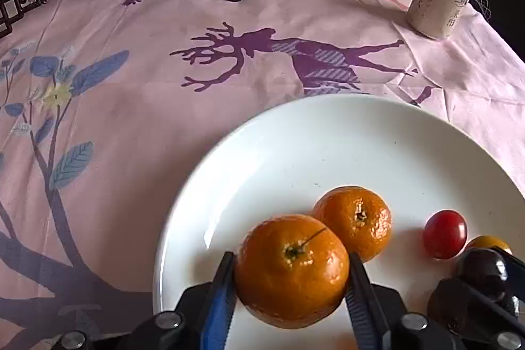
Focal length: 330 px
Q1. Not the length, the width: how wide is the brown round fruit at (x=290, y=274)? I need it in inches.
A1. Around 1.4 inches.

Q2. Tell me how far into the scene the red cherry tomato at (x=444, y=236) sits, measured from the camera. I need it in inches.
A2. Around 7.1 inches.

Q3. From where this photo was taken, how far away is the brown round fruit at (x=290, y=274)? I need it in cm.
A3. Around 9.4 centimetres.

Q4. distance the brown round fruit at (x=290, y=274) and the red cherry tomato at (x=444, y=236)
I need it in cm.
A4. Around 12.8 centimetres.

